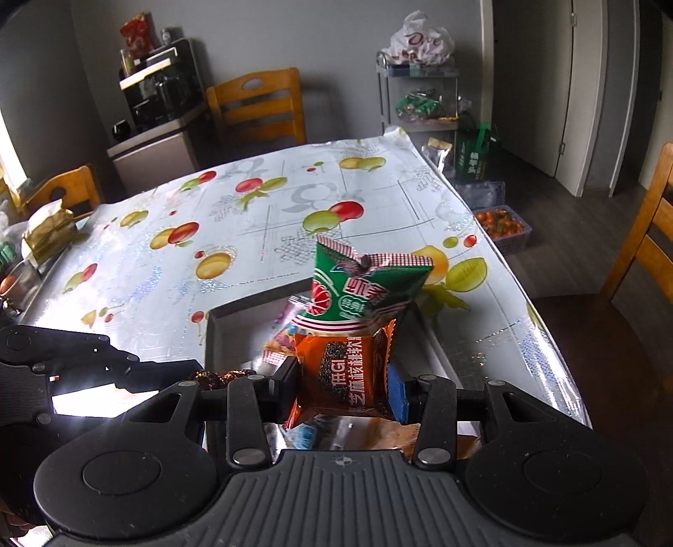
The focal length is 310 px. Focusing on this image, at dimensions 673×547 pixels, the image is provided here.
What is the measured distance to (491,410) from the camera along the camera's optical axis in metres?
0.07

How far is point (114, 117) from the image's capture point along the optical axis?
1.14 metres

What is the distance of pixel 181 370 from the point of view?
172mm

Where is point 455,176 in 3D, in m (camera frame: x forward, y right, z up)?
(1.423, 0.559, 0.551)

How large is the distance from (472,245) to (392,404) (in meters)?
0.27

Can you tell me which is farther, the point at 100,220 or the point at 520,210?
the point at 520,210

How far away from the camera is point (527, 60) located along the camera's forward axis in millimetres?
1542

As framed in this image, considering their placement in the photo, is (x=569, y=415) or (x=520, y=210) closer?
(x=569, y=415)

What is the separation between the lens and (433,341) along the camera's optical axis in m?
0.24

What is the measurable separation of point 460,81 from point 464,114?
0.722 feet

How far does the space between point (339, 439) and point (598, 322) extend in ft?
2.52

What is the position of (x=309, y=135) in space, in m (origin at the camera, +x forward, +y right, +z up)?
(1.391, -0.165, 0.738)

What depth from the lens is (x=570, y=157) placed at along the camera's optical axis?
1659 millimetres

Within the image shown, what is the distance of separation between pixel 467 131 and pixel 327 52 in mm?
744

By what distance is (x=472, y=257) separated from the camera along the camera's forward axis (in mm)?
322

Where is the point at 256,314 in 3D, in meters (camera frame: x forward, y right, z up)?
(0.306, -0.087, -0.027)

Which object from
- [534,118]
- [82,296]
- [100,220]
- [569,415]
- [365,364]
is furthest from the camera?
[534,118]

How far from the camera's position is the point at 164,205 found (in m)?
0.57

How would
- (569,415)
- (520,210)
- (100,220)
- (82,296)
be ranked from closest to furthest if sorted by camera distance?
1. (569,415)
2. (82,296)
3. (100,220)
4. (520,210)

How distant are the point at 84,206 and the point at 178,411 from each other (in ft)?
3.14

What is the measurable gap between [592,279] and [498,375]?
1.50 metres

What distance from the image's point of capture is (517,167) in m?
2.03

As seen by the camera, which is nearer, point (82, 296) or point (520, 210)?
point (82, 296)
